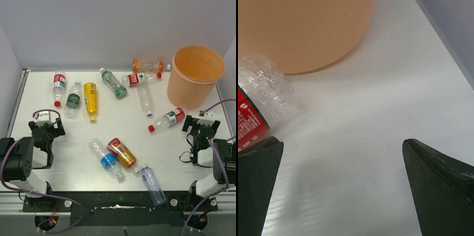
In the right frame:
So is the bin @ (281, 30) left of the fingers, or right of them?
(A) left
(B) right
A
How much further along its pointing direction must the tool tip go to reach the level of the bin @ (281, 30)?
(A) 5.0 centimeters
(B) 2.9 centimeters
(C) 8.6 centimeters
C
